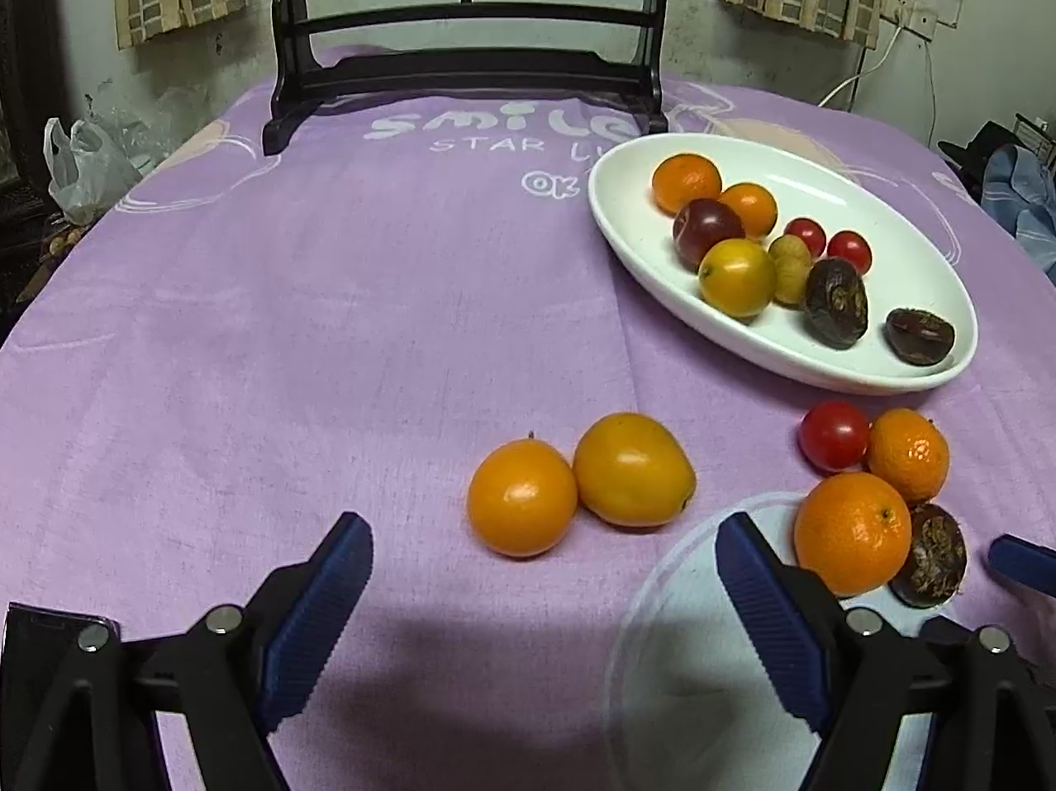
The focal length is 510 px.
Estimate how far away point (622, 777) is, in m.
0.11
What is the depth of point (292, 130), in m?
0.39
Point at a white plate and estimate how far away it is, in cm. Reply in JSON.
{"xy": [911, 275], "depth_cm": 27.7}
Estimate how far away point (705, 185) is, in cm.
27.7
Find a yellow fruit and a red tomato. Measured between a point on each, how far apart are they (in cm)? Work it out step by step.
Yellow fruit: at (631, 469), depth ≈ 15.4 cm
Red tomato: at (833, 432), depth ≈ 17.5 cm
Difference across the image ≈ 8.7 cm
Depth difference = 17.5 − 15.4 = 2.1 cm
Distance = √(difference across the image² + depth difference²) = √(8.7² + 2.1²) = 8.9 cm
